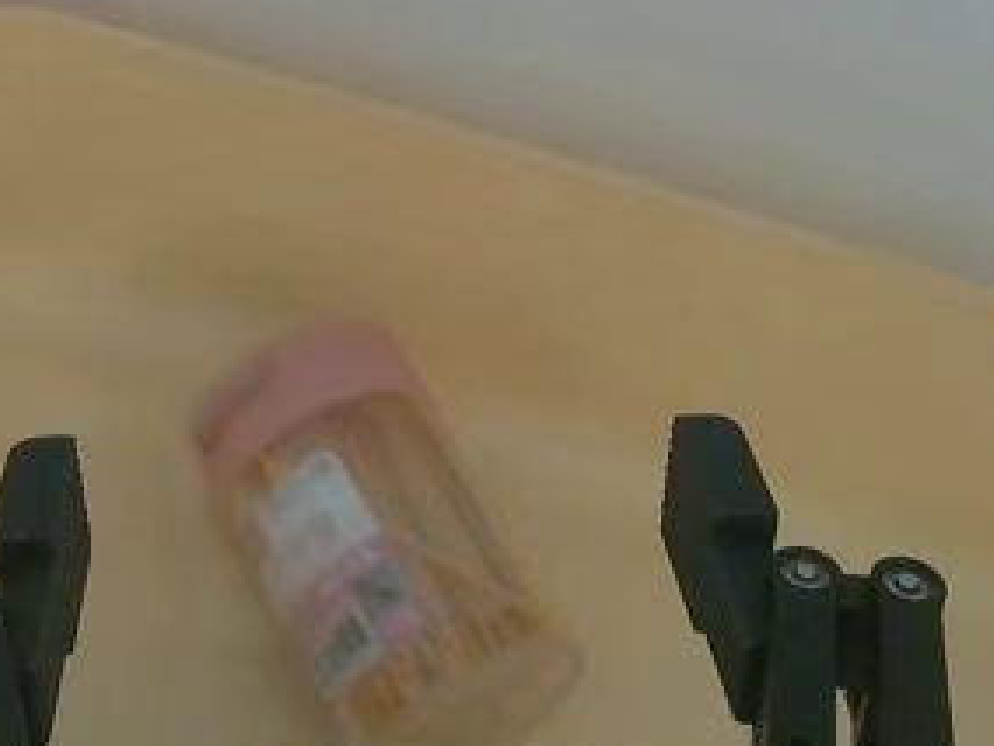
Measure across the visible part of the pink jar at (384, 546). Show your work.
Actual size: about 4.6 cm
Opposite edges: (267, 616), (475, 494)
Apparent size = sqrt((475 - 267)^2 + (616 - 494)^2) = 241 px
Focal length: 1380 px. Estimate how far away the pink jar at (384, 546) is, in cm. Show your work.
Distance from the camera = focal length * actual size / apparent size = 1380 * 4.6 / 241 = 26.3 cm
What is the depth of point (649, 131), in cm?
30.5
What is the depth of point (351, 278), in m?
0.307
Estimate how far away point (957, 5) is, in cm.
26.7
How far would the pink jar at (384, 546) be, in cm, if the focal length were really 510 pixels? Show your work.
Distance from the camera = focal length * actual size / apparent size = 510 * 4.6 / 241 = 9.7 cm
